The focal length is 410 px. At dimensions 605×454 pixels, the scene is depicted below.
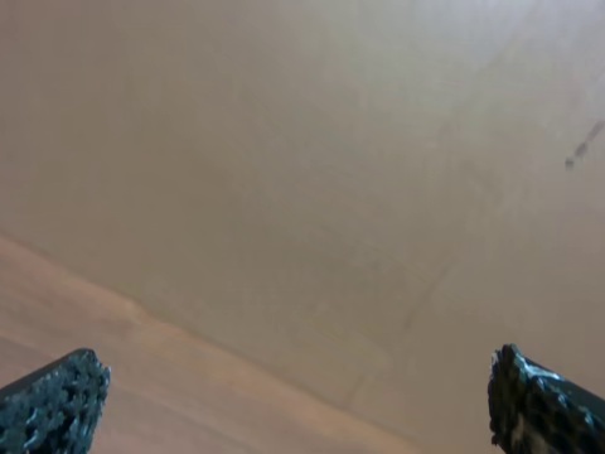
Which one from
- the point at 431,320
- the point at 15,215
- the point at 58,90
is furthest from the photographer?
the point at 431,320

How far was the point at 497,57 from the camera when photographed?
1.817 feet

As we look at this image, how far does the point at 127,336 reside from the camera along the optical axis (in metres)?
0.54

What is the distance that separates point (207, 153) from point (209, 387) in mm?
318

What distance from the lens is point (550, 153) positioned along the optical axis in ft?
1.95

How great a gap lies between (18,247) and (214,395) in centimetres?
34.7

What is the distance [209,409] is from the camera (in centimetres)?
51.3

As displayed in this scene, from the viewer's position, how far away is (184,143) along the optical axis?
1.842 feet

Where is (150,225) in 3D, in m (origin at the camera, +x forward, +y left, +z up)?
(0.589, 0.219, 0.003)

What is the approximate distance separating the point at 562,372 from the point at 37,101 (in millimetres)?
916

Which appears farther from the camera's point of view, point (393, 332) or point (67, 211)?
point (393, 332)

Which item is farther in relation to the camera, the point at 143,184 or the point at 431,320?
the point at 431,320

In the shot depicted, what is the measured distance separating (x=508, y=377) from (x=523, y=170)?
1.934ft

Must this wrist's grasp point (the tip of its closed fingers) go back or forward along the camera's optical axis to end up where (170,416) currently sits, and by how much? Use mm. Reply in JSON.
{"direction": "forward", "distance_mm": 373}

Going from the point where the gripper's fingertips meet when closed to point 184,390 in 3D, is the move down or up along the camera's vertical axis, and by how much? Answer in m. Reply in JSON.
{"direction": "down", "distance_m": 0.173}

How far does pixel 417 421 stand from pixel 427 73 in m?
0.57

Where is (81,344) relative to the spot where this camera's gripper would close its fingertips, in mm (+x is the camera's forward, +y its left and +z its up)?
(392, 264, -107)

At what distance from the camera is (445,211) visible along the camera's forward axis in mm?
610

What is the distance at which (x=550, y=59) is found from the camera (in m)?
0.56

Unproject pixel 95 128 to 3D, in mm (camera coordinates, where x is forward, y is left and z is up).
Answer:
(549, 279, 133)

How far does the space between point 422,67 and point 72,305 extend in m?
0.56

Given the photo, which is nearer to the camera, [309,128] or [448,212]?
[309,128]

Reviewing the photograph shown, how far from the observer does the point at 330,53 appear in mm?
541

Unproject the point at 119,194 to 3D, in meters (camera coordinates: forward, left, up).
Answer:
(0.575, 0.258, 0.045)

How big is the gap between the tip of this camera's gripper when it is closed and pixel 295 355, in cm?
59.0

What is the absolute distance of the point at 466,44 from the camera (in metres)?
0.55

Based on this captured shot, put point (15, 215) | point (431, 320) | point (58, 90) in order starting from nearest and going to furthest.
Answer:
point (58, 90) → point (15, 215) → point (431, 320)
